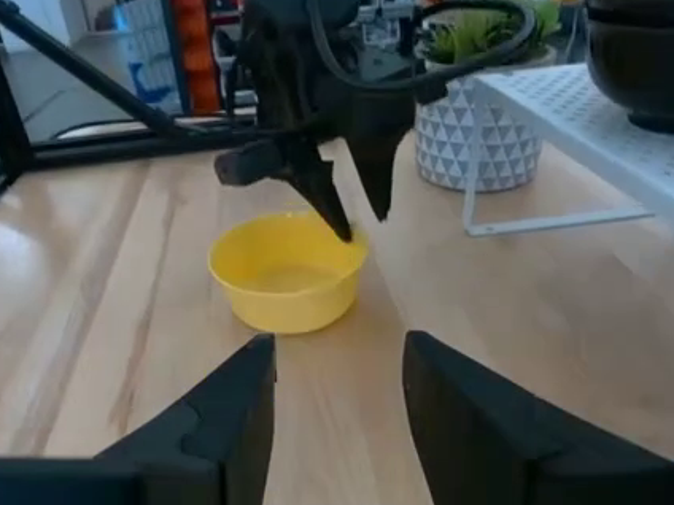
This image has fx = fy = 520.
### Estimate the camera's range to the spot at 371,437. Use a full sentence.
The camera sees the spot at 371,437 at a depth of 29.1 cm.

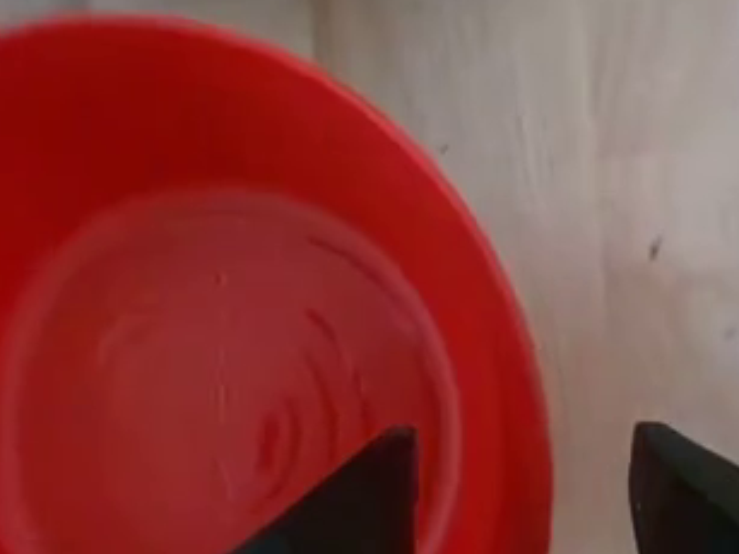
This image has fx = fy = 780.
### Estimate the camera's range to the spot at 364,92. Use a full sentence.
The camera sees the spot at 364,92 at a depth of 15.1 cm.

